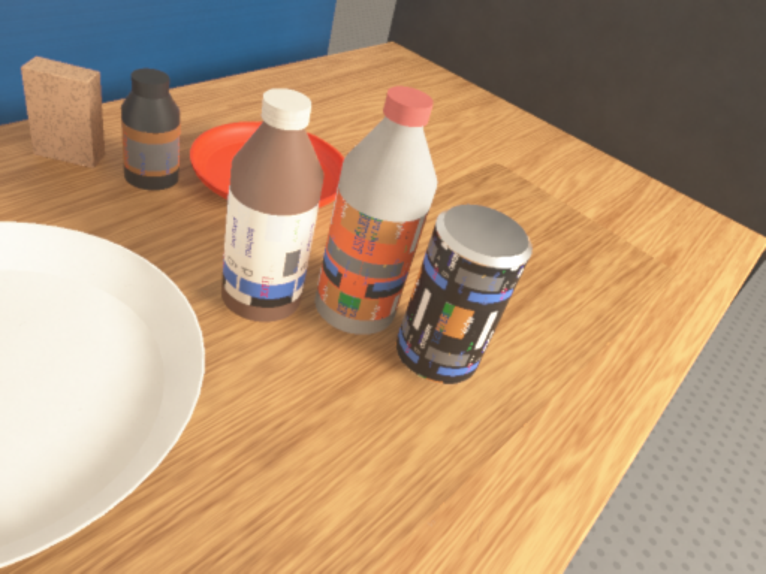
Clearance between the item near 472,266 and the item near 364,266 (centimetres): 1.1
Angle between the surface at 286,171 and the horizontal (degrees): 61
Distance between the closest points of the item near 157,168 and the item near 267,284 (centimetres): 12.8
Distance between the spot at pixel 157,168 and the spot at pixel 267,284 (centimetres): 18.7
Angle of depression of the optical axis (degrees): 39
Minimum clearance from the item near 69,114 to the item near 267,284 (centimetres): 18.4
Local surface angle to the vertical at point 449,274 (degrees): 0
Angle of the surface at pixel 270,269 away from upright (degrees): 0
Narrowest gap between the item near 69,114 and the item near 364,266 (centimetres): 24.3
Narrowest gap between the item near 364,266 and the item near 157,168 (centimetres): 17.9
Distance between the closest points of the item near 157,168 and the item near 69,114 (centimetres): 2.5
